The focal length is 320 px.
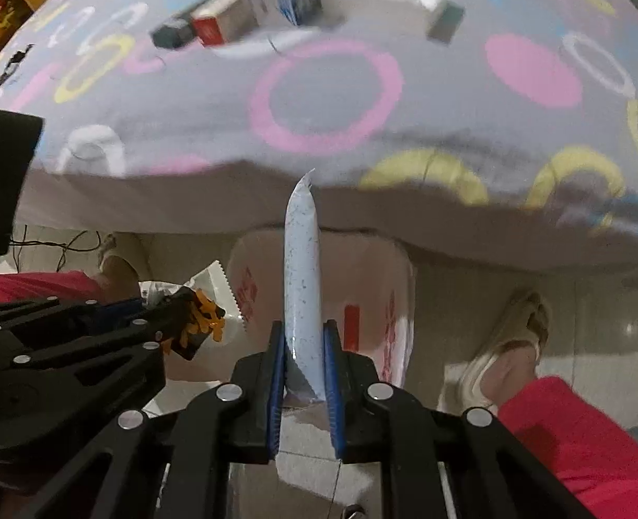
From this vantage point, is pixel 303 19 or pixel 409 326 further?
pixel 409 326

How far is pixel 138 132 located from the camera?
20.7cm

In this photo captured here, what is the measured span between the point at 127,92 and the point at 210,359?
231mm

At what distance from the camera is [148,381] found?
9.6cm

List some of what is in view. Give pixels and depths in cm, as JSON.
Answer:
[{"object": "long packet", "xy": [303, 294], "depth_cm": 11.9}]

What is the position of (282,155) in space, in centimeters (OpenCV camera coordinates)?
(-2.2, -6.2, 18.6)

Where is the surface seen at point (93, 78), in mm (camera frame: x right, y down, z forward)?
(-234, -189, 234)

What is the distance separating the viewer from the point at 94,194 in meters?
0.259

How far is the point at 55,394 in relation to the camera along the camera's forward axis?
0.198ft

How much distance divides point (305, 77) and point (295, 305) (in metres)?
0.162

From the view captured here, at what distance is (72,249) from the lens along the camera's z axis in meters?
0.695

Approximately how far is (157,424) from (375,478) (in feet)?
1.913

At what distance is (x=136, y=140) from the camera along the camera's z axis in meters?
0.207

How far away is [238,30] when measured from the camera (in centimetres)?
21.2

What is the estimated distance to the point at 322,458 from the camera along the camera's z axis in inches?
20.22

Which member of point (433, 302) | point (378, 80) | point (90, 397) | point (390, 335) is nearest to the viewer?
point (90, 397)

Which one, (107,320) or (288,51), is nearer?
(107,320)

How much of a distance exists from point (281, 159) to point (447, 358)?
1.667 ft
